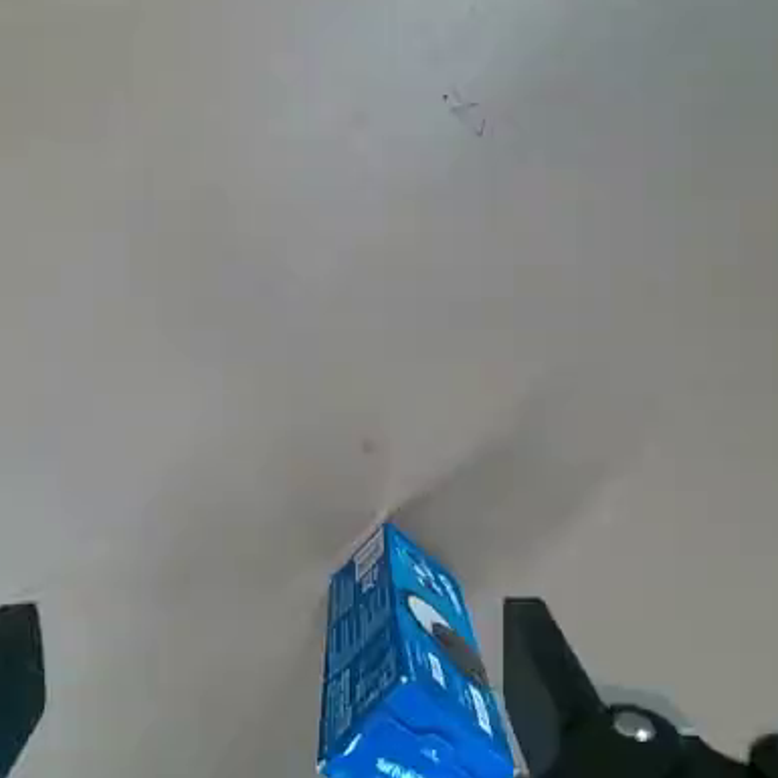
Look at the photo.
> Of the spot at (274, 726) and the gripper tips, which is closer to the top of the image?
The gripper tips.
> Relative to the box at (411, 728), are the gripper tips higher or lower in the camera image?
Higher.
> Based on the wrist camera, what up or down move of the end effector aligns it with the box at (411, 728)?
Down: 116 millimetres.
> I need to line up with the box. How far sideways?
Right: 43 millimetres.
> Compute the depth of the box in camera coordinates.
304 millimetres.
